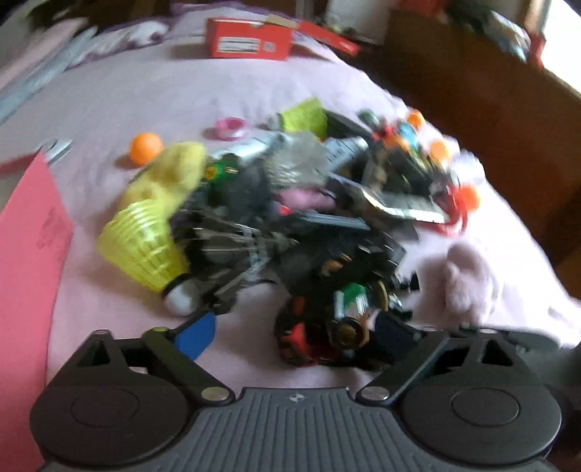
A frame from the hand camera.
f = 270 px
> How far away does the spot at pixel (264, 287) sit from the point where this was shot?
Approximately 20.7 centimetres
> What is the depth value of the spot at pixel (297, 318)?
Approximately 16.3 centimetres
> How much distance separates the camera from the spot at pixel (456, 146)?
Approximately 47.2 centimetres
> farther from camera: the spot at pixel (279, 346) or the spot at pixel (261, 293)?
The spot at pixel (261, 293)
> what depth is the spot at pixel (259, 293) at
Approximately 20.3 centimetres
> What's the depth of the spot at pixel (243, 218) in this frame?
Approximately 21.5 centimetres
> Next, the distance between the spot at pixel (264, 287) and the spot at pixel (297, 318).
Approximately 5.2 centimetres
